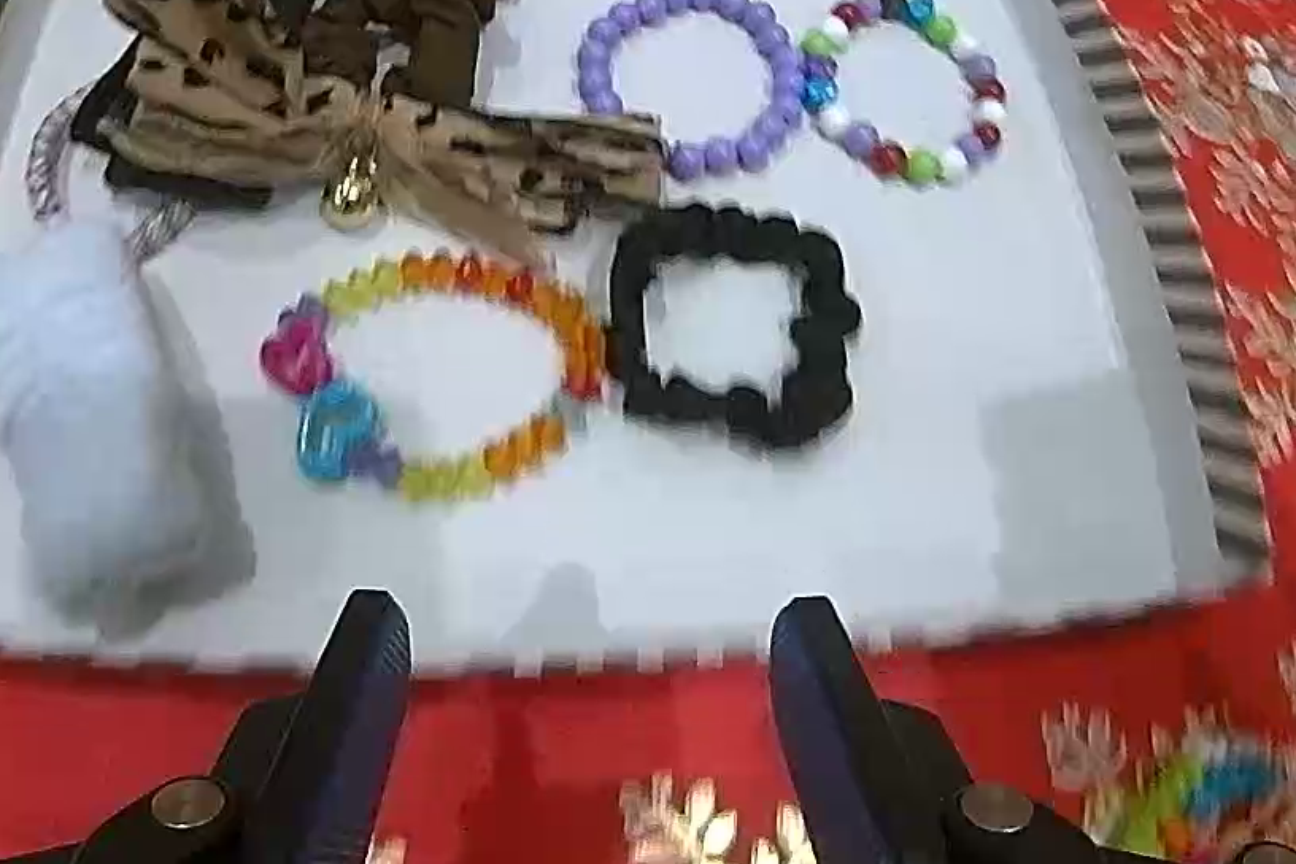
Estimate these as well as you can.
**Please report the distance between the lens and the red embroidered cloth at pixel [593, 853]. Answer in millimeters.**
192 mm.

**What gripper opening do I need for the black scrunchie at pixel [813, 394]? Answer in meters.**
0.057 m.

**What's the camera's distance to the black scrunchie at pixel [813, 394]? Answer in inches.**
8.7 in.

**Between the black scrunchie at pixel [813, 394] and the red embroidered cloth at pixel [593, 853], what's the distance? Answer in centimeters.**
11.3 cm.

